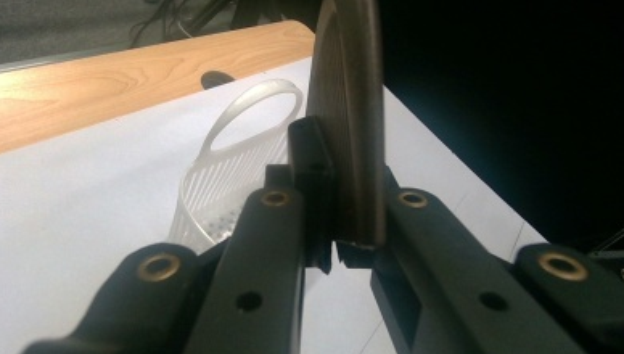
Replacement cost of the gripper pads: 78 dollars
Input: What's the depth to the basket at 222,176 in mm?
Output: about 265 millimeters
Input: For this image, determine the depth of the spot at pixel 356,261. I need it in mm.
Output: about 85 millimeters
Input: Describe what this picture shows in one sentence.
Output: A black gripper holds a dark, flat object upright above a table covered with white paper, with a white slatted basket with a handle behind it.
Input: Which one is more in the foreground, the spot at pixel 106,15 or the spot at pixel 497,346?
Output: the spot at pixel 497,346
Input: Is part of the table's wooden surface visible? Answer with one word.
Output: Yes
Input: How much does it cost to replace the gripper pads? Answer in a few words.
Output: 78 dollars
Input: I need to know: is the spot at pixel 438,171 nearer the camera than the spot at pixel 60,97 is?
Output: no
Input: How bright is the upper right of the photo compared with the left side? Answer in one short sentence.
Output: The upper right is almost black, while the left side is much brighter.
